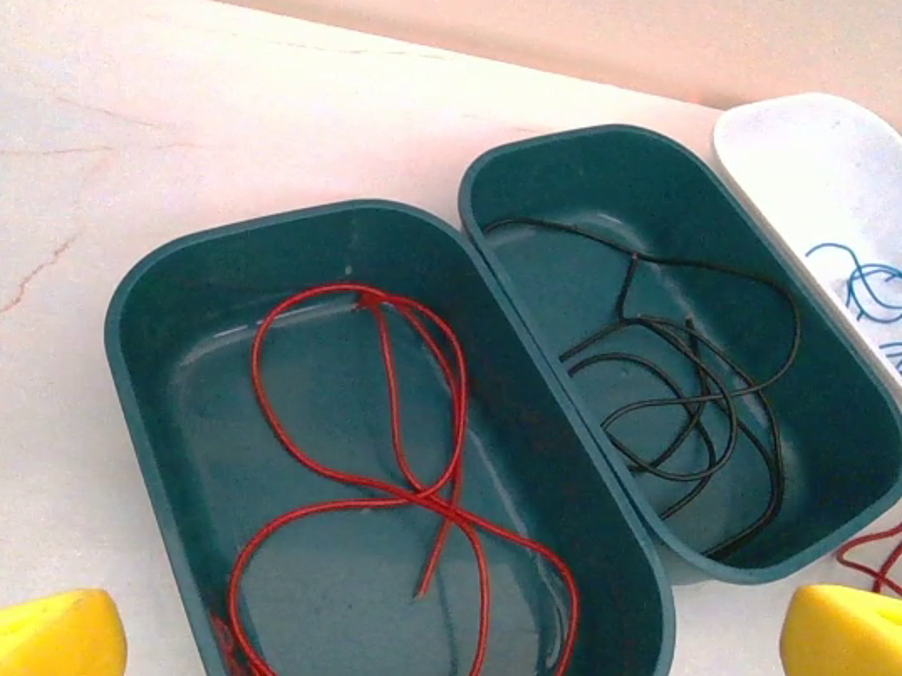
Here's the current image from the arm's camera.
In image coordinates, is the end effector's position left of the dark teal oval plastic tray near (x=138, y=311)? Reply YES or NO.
NO
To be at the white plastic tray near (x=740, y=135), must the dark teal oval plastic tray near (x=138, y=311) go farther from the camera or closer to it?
farther
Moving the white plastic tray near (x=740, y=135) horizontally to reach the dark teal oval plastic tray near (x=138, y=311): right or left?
left
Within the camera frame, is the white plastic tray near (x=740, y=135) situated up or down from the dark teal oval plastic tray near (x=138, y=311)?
up
